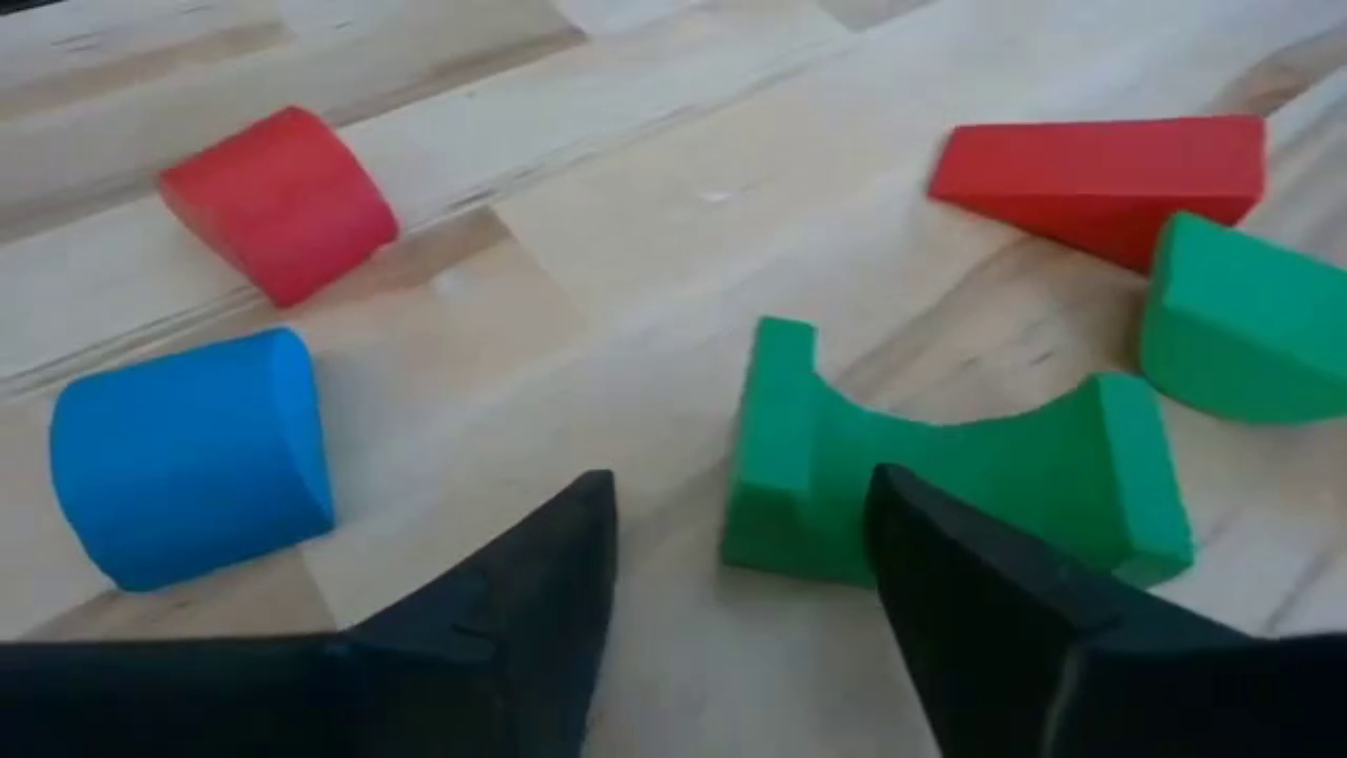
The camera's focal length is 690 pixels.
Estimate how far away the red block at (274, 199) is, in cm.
13.4
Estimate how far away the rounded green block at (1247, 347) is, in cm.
13.5
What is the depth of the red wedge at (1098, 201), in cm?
16.5
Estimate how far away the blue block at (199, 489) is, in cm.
11.1
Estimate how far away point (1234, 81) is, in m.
0.205
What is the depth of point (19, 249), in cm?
14.4
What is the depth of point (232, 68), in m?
0.181
